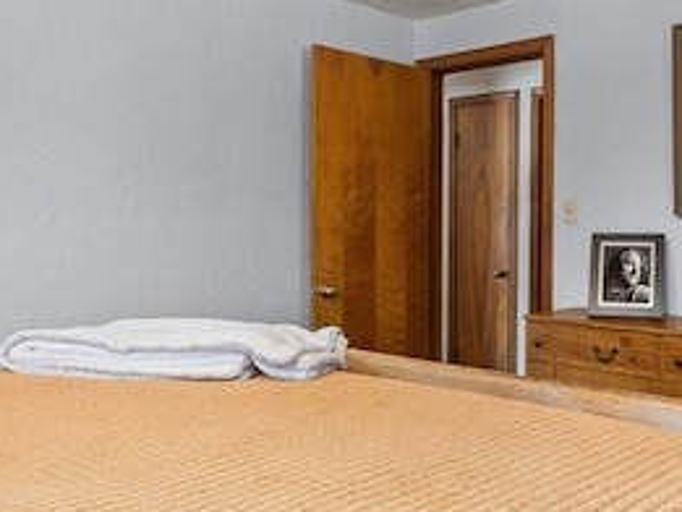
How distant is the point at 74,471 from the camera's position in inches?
49.5

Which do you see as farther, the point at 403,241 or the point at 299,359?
the point at 403,241

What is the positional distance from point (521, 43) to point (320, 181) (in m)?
1.14

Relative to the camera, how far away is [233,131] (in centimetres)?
335

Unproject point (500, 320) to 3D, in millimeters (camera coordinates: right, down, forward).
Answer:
(1013, 395, 4724)

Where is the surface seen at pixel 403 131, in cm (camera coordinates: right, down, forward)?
(33, -62, 378)

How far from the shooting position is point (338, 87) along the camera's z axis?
352cm

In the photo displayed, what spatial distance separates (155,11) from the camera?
3127 millimetres

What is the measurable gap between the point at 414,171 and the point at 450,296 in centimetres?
135

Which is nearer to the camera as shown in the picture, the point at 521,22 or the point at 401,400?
the point at 401,400

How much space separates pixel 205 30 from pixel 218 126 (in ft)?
1.30

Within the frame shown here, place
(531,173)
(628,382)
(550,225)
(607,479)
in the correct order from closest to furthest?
1. (607,479)
2. (628,382)
3. (550,225)
4. (531,173)

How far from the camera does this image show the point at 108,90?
9.94ft

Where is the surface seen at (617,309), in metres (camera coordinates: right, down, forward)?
(1.11, 0.21, 2.94)

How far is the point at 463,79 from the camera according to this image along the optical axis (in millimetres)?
4908

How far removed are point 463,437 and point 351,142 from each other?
242 cm

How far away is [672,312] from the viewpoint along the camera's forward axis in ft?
9.65

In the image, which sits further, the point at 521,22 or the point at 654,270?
the point at 521,22

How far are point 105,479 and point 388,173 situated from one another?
2687mm

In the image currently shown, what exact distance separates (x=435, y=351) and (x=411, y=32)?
1.75 meters

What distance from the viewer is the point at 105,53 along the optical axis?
9.90 feet

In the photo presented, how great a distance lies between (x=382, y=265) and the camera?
372 centimetres

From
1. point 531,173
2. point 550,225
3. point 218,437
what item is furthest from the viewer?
point 531,173
